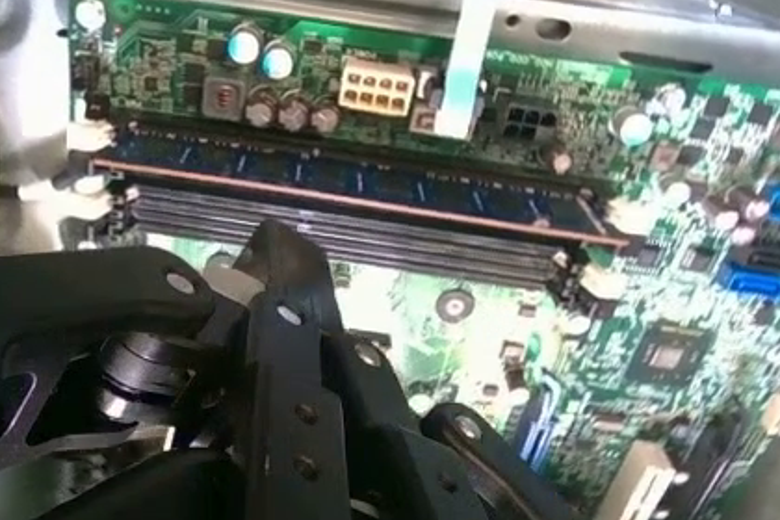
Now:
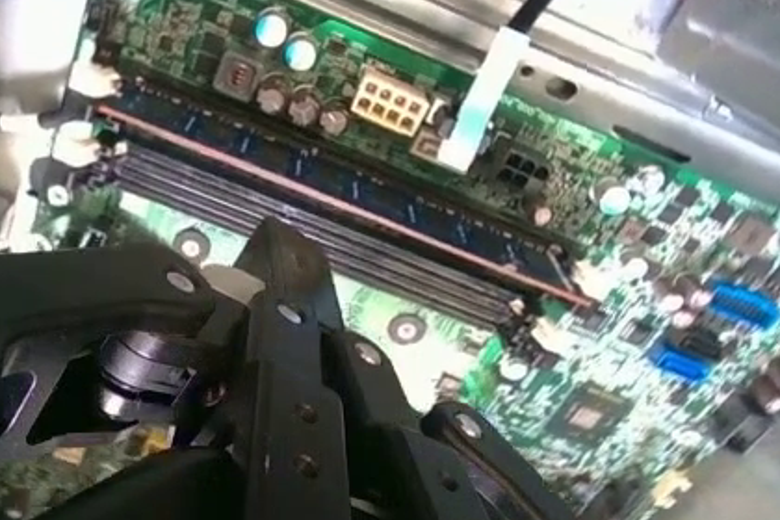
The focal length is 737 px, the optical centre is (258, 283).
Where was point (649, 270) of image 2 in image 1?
[693, 192]
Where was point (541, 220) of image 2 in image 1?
[561, 167]
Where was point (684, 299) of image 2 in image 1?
[738, 214]
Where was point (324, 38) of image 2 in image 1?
[298, 40]
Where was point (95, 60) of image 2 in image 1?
[88, 116]
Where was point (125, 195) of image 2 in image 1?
[149, 236]
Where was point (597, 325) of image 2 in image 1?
[653, 261]
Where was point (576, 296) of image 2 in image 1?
[612, 238]
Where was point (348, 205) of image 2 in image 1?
[353, 198]
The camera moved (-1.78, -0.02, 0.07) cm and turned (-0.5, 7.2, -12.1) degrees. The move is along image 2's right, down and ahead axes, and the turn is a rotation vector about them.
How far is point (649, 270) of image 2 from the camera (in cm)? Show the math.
Same point in image 1: (693, 192)
Lens distortion: small
Without the rotation = (693, 192) rotated by (0.5, -7.2, 12.1) degrees = (586, 270)
Disparity in x = 586 - 649 = -63 px
Pixels from centre = 586 - 258 = 328 px
Depth = (focal length × move right - pixels from centre × move ahead) / disparity = (737 × (-1.78) - 328 × 0.07) / (-63) = (-1311.86 - 22.96) / (-63) = -1334.82 / (-63) = 21.2 cm
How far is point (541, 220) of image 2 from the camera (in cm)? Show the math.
Same point in image 1: (561, 167)
Lens distortion: small
Without the rotation = (561, 167) rotated by (0.5, -7.2, 12.1) degrees = (476, 219)
Disparity in x = 476 - 541 = -65 px
Pixels from centre = 476 - 258 = 218 px
Depth = (focal length × move right - pixels from centre × move ahead) / disparity = (737 × (-1.78) - 218 × 0.07) / (-65) = (-1311.86 - 15.26) / (-65) = -1327.12 / (-65) = 20.4 cm
